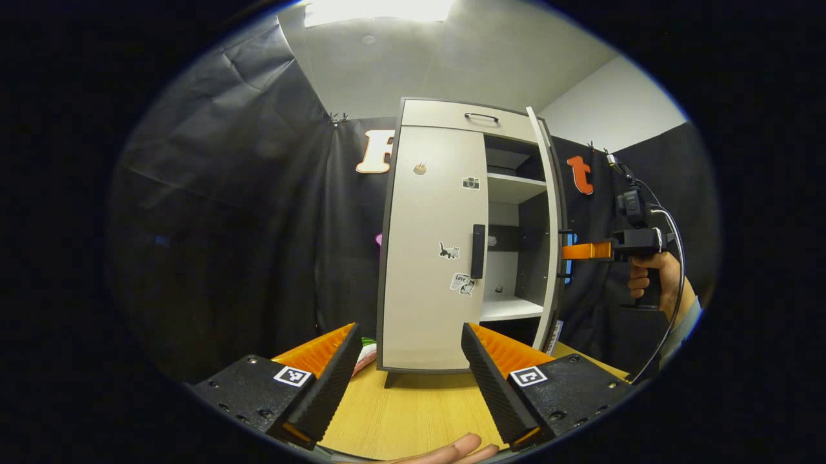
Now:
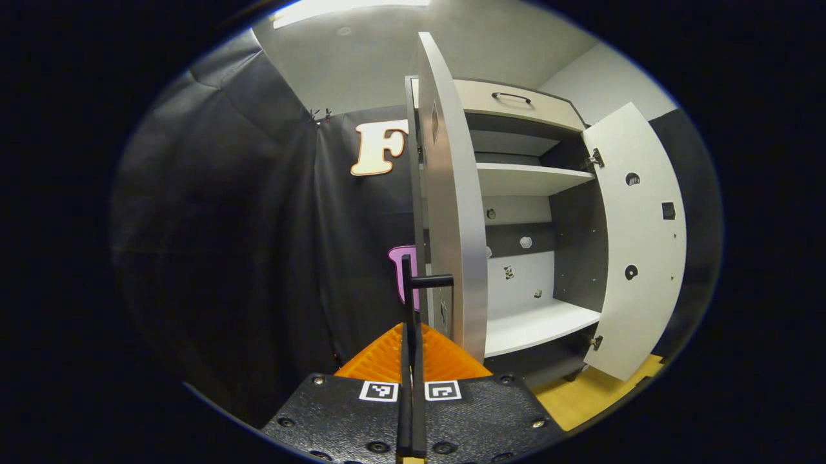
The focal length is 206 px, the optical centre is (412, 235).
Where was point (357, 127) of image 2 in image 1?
[367, 133]
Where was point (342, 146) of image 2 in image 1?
[352, 147]
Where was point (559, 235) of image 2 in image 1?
[522, 238]
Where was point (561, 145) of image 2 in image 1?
[531, 159]
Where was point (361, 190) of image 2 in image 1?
[361, 184]
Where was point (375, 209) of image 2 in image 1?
[371, 201]
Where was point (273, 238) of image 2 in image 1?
[286, 211]
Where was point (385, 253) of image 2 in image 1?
[373, 238]
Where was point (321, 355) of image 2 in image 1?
[304, 322]
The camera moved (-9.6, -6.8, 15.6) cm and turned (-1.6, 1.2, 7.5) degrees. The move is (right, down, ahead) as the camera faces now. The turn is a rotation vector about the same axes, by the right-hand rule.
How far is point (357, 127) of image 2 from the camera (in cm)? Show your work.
In image 1: (367, 133)
Lens distortion: too large to triangulate
Depth by eye: about 79.2 cm
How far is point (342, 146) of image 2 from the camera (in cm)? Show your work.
In image 1: (352, 147)
Lens distortion: too large to triangulate
Depth by eye: about 80.6 cm
